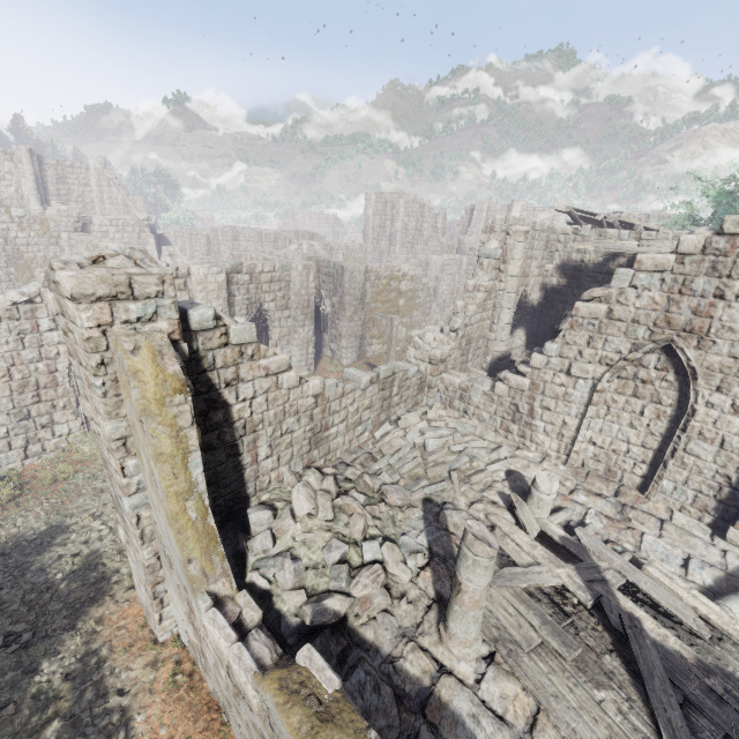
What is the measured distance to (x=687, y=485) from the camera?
30.0 feet

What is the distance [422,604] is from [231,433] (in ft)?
16.2

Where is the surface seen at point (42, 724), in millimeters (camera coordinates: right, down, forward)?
(-5489, 5953, 6195)

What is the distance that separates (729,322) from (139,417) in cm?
1178

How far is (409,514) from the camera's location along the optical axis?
29.0 ft

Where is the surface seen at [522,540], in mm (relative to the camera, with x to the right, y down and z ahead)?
(3325, 3727, 8031)

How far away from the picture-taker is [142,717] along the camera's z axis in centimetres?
632

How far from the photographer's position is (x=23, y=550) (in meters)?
9.45

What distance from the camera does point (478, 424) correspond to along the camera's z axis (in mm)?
12844

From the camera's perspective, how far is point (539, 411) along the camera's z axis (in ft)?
36.8

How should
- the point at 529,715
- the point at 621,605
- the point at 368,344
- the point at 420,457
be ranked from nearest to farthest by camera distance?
the point at 529,715
the point at 621,605
the point at 420,457
the point at 368,344

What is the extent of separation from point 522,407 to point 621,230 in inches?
449

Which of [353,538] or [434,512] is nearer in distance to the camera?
[353,538]

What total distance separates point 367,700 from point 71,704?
5436 mm

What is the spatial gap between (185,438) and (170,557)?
256 cm

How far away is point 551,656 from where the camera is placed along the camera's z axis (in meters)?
5.97

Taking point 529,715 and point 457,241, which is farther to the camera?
point 457,241

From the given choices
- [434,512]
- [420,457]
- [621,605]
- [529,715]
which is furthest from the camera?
[420,457]

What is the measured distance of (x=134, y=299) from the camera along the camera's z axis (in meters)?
5.45

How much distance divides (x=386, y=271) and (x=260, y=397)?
56.5ft

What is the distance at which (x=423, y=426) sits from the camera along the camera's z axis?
11305 millimetres

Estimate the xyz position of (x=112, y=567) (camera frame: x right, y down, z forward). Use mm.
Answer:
(-6301, 4857, 9062)

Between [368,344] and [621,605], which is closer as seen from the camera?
[621,605]
